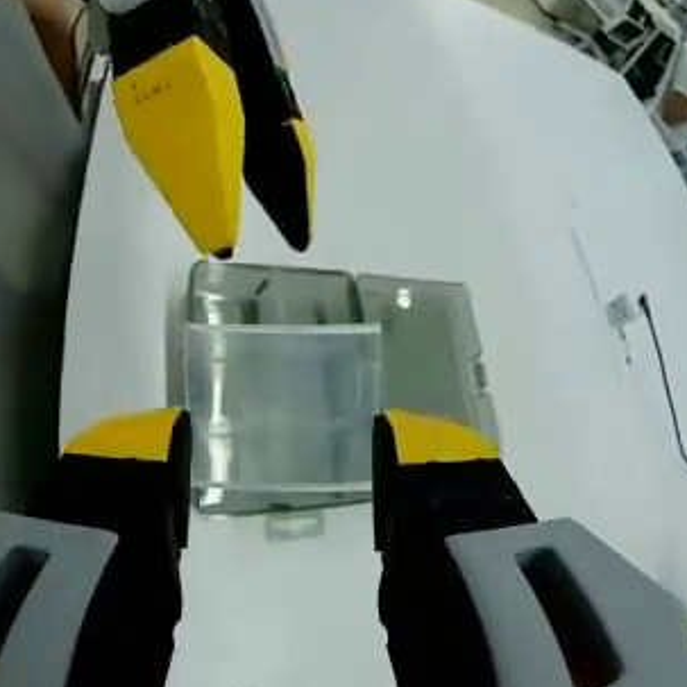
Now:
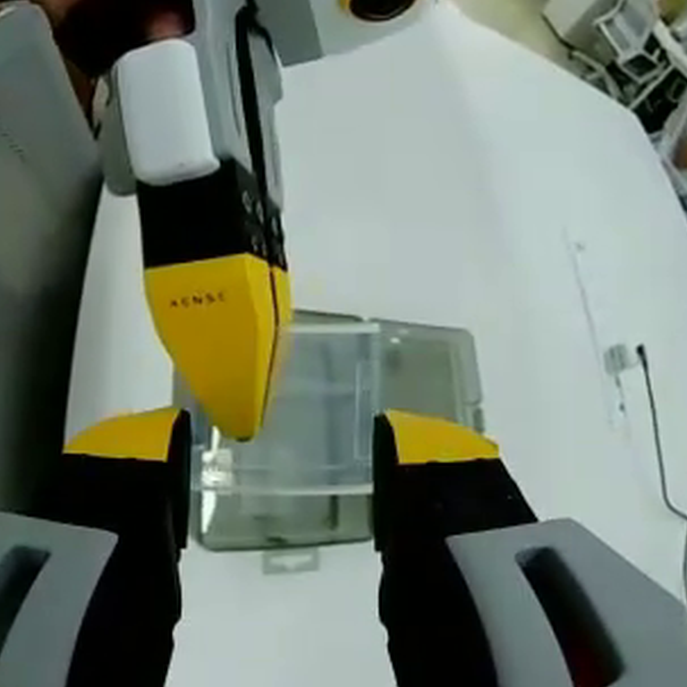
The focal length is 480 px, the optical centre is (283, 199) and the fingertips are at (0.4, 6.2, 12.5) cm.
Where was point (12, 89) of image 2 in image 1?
out of view
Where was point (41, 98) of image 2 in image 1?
[22, 77]
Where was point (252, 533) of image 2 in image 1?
[252, 497]
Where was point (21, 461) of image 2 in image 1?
[19, 456]
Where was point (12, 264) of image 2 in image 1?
[5, 259]
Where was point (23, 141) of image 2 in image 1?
[6, 121]
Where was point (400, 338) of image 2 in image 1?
[395, 297]
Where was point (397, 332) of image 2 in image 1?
[393, 289]
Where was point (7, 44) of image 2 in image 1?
out of view
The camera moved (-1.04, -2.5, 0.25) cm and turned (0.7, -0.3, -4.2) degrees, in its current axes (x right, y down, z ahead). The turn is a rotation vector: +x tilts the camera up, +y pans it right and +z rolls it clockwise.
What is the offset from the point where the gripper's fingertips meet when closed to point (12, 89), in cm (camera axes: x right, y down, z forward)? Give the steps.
Same point in image 1: out of view, so can't triangulate
Estimated depth ≈ 25.6 cm
Right of the camera ≈ -16.7 cm
Down from the camera ≈ -6.8 cm
Offset = (right, down, depth) - fingertips = (-16.7, -6.8, 25.6) - (0.4, 6.2, 12.5) = (-17.1, -13.0, 13.1) cm
Would closing now pinch that exact spot? no
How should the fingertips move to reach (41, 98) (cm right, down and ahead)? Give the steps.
Same point in image 1: (22, 77)
Lens distortion: too large to triangulate
Estimated depth ≈ 28.8 cm
Right of the camera ≈ -16.2 cm
Down from the camera ≈ -6.8 cm
Offset = (right, down, depth) - fingertips = (-16.2, -6.8, 28.8) - (0.4, 6.2, 12.5) = (-16.6, -13.0, 16.3) cm
Would closing now pinch that exact spot? no
